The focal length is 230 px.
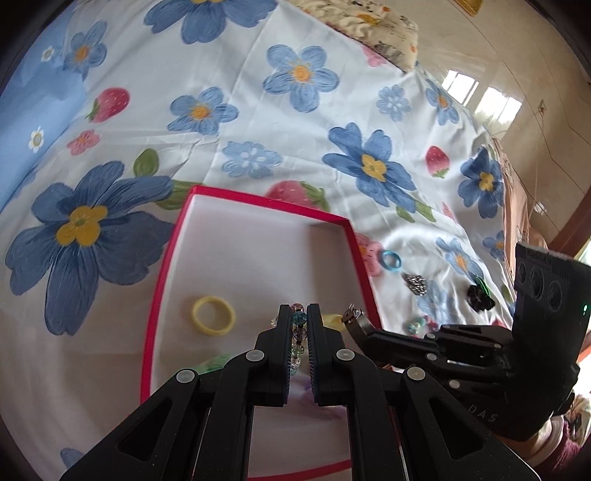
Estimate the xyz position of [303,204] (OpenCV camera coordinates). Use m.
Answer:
(0.005, -0.078, 0.366)

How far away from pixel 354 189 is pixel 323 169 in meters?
0.076

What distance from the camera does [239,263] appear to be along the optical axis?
0.233 metres

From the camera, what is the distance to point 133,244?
0.201 metres

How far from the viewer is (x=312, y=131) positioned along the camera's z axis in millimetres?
478

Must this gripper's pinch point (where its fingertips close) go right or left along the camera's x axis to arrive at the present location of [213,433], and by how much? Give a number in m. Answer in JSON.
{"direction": "left", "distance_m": 0.023}

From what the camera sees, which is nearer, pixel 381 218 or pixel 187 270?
pixel 187 270

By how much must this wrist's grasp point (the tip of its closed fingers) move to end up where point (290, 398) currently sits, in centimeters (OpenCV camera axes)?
(-0.8, 8.8, 3.5)

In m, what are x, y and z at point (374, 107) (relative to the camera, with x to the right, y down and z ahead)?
(0.194, -0.377, 0.486)

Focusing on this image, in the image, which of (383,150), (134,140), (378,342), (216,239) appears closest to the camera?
(378,342)

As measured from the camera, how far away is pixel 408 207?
50.4 cm

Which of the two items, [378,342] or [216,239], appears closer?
[378,342]

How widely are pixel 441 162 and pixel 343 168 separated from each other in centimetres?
40.8

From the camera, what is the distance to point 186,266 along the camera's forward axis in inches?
8.08

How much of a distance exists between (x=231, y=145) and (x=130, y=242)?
26.7 centimetres

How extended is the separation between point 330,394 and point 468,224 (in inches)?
33.62

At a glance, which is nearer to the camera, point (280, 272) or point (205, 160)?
point (280, 272)

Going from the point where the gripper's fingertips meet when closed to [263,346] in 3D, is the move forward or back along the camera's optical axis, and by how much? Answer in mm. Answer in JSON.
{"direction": "back", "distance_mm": 42}

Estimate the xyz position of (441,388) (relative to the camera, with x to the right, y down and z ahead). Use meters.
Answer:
(0.047, 0.045, 0.055)

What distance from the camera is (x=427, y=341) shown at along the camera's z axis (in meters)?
0.133

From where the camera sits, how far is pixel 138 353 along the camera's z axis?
14.1 cm

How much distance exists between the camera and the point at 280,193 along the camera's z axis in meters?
0.366

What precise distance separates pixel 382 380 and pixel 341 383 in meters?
0.015

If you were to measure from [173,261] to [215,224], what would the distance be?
0.070 m

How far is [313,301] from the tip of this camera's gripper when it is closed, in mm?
112

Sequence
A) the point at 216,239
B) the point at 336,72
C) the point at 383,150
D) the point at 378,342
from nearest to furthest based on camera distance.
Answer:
the point at 378,342
the point at 216,239
the point at 336,72
the point at 383,150

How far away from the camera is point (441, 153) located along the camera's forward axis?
592 millimetres
